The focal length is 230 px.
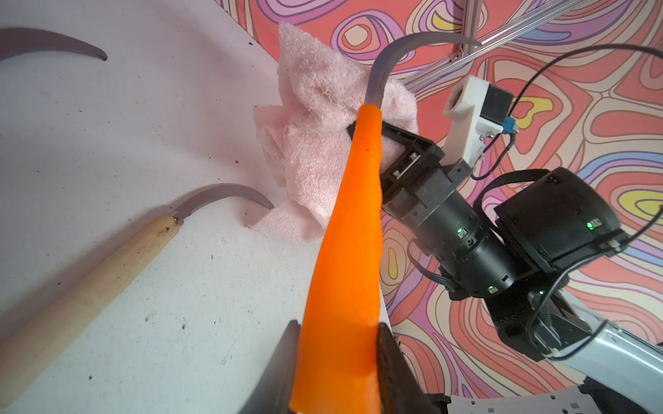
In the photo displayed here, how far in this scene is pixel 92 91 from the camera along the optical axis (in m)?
0.197

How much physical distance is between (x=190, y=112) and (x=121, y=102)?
0.236 ft

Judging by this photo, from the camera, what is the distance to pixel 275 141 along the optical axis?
0.216 m

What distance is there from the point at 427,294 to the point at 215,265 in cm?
64.4

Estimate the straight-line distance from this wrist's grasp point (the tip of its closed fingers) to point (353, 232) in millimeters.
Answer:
40

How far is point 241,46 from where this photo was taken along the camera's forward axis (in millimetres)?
421

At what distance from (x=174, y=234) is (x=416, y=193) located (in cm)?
21.0

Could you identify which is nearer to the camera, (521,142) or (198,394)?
(198,394)

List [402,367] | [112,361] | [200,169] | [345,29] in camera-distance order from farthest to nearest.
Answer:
[345,29] → [200,169] → [112,361] → [402,367]

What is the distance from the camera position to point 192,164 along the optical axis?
26.2cm

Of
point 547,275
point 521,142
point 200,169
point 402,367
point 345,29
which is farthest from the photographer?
point 521,142

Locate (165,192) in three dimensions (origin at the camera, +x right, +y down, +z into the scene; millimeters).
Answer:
(-164, -10, 227)

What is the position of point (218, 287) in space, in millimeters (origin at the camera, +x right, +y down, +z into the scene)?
(-122, 84, 247)

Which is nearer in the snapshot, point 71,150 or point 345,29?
point 71,150

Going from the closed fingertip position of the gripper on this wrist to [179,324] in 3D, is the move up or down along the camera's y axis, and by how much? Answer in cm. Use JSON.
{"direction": "down", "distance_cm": 4.9}

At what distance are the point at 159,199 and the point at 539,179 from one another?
352 millimetres

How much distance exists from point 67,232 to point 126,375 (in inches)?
4.08

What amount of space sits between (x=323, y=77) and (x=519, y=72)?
76.8 centimetres

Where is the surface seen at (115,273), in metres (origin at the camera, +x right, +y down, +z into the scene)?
(-0.150, 0.045, 0.160)

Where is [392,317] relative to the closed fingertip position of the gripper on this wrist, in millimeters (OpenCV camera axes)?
(192, 293, 648)

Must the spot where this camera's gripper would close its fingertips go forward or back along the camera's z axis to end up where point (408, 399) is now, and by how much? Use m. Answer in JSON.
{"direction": "back", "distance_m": 0.039}

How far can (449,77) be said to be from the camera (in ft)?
2.420

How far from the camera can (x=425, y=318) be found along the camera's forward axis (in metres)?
0.699

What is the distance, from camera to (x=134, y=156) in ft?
0.693

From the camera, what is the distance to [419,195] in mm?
179

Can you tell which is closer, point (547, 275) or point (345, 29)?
point (547, 275)

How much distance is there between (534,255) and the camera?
0.196 meters
